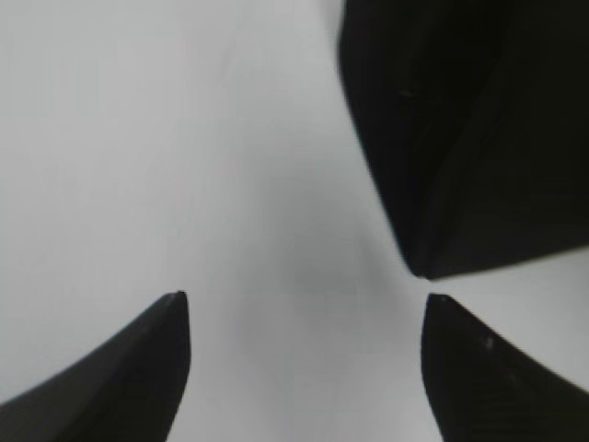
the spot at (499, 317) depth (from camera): 243 mm
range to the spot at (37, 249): 281 mm
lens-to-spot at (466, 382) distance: 91 mm
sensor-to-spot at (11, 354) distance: 268 mm
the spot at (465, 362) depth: 91 mm
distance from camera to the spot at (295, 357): 252 mm
